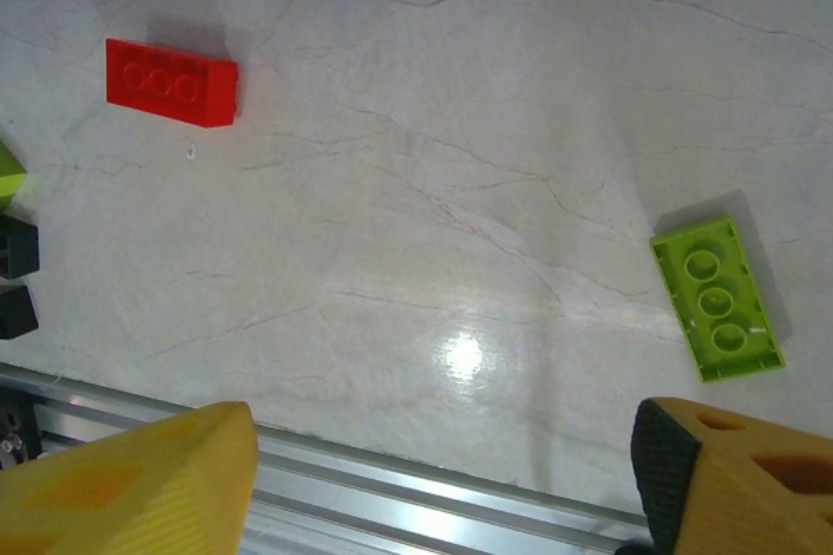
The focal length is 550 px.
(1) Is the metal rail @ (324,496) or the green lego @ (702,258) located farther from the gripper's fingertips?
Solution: metal rail
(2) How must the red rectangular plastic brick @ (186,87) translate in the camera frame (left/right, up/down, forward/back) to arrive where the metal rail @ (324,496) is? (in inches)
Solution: right: 2.1, then down: 9.0, then forward: 2.6
